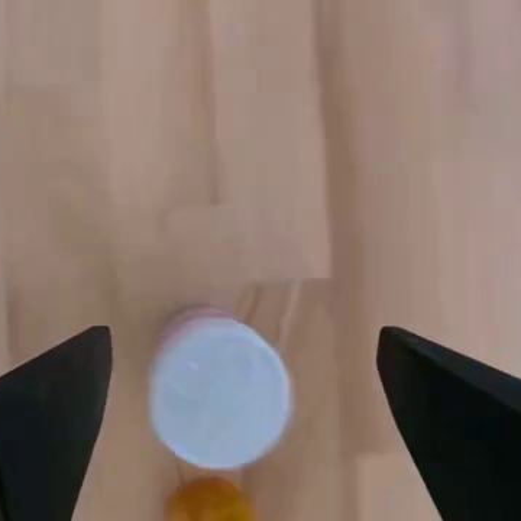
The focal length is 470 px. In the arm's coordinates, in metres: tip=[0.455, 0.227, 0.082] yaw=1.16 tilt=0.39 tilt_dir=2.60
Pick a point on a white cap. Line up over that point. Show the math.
White cap: pixel (220, 390)
Where the gripper would land: (244, 335)
Error right in the image ≈ -0.007 m
Error up in the image ≈ -0.014 m
Image right, in the arm's axes = (cos(yaw), sin(yaw)) = (cos(1.16), sin(1.16)) = (0.399, 0.917)
Image up, in the arm's axes = (-sin(yaw), cos(yaw)) = (-0.917, 0.399)
Move = error right × image right + error up × image up = -0.007 × (0.399, 0.917) + (-0.014) × (-0.917, 0.399) = (0.010, -0.012) m
New position = tip + move = (0.455, 0.227) + (0.010, -0.012) = (0.465, 0.215) m
Length of the move = √(0.010² + (-0.012)²) = 0.016 m
Lined up before the move (within 0.02 m)? 0.016 < 0.02, so yes
